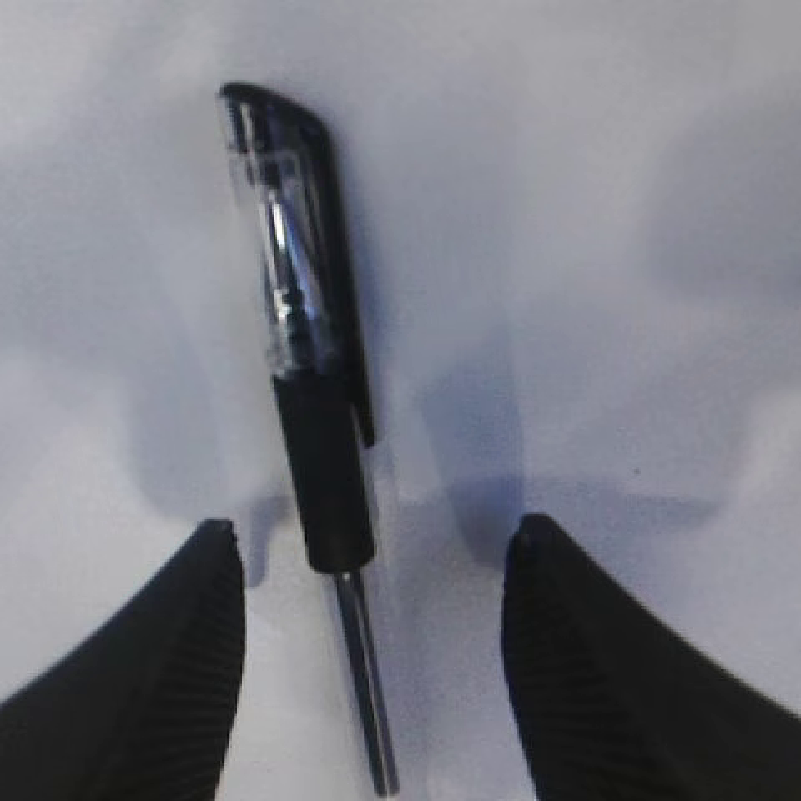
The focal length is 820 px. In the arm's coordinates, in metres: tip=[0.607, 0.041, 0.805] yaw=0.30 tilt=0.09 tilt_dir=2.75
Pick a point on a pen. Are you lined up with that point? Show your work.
Pen: pixel (316, 419)
Spot straight below the gripper: (369, 541)
Offset right in the image ≈ -0.008 m
Offset up in the image ≈ 0.019 m
Image right, in the arm's axes = (cos(yaw), sin(yaw)) = (cos(0.30), sin(0.30)) = (0.955, 0.296)
Image up, in the arm's axes = (-sin(yaw), cos(yaw)) = (-0.296, 0.955)
Move = offset right * image right + offset up * image up = -0.008 * (0.955, 0.296) + 0.019 * (-0.296, 0.955) = (-0.013, 0.016) m
New position = tip + move = (0.607, 0.041) + (-0.013, 0.016) = (0.594, 0.057) m
Length of the move = sqrt((-0.013)^2 + 0.016^2) = 0.021 m
Lined up (within 0.02 m)? 0.021 >= 0.02, so no
